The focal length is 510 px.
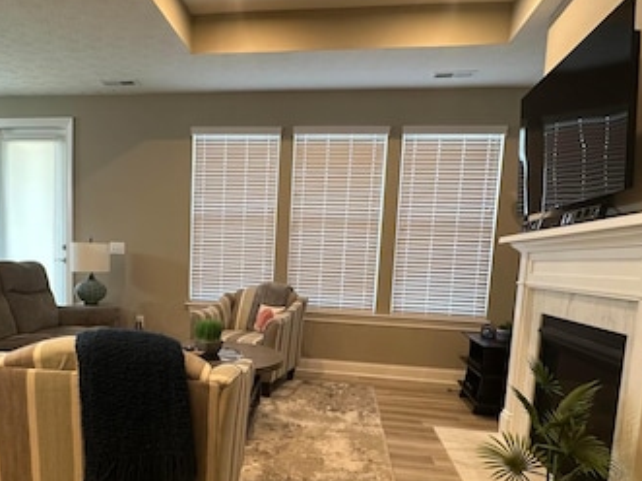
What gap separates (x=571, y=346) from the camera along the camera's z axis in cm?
287

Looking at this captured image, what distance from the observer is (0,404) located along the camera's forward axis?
1.52 meters

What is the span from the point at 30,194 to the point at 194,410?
4858 millimetres

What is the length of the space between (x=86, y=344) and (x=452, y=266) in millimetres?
4060

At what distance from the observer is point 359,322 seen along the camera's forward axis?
504cm

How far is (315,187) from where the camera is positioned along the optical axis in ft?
16.8

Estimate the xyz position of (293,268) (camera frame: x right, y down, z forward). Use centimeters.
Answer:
(-31, 31, 515)

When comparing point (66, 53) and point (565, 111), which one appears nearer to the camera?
point (565, 111)

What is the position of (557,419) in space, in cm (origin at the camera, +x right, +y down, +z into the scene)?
(95, 75, 216)

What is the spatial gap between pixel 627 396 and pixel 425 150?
324 cm

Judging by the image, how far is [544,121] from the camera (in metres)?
3.08

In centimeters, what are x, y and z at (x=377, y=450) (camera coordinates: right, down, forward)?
(33, 131, 306)

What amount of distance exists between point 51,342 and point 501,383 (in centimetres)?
344

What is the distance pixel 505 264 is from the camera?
5.03 m

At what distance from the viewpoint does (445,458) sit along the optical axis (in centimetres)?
306

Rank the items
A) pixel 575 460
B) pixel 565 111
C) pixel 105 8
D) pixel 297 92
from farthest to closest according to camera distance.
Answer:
pixel 297 92, pixel 105 8, pixel 565 111, pixel 575 460

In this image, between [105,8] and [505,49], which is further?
[505,49]

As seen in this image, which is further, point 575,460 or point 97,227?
point 97,227

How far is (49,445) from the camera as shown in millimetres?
1521

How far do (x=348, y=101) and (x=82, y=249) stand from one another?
289cm

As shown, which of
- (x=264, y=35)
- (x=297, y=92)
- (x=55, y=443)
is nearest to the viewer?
(x=55, y=443)

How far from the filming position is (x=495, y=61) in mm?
4388

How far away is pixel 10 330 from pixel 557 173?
3958 millimetres
